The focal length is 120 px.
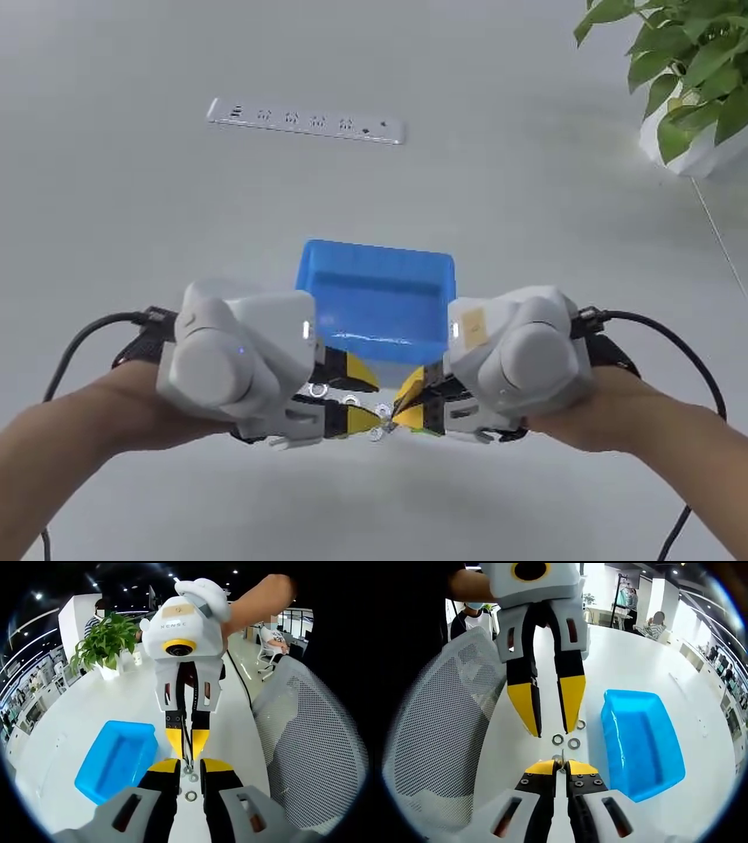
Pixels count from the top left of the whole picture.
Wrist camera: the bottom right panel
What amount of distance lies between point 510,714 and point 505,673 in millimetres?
140

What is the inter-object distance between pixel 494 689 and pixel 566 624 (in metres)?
0.243

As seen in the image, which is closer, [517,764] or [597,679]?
[517,764]

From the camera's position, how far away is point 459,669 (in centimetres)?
18.0

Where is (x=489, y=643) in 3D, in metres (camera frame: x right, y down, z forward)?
(-0.184, -0.155, 0.240)

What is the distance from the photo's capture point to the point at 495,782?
0.138 m

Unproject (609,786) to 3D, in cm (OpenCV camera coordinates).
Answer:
(6.8, 11.7, 14.2)

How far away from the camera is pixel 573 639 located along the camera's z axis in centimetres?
9.2

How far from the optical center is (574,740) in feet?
0.625

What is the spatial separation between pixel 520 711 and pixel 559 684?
3.8cm

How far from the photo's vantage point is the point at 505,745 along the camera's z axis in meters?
0.179

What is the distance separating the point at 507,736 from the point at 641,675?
1.268 feet

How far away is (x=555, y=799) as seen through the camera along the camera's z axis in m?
0.132

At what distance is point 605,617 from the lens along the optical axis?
2055 millimetres

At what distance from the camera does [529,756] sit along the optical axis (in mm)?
170

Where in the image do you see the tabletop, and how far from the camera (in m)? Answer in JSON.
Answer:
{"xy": [632, 662], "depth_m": 0.358}

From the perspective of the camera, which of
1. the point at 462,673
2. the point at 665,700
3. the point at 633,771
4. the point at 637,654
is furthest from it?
the point at 637,654

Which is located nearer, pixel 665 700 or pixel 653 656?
pixel 665 700
